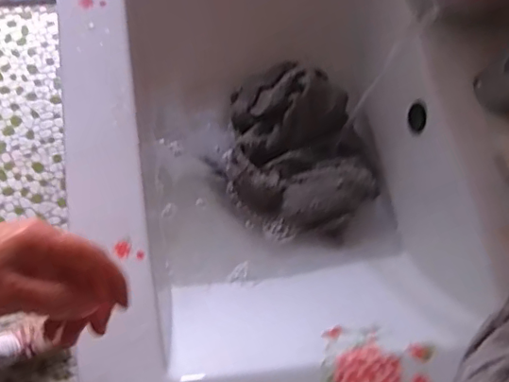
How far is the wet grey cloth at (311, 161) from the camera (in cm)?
57.0
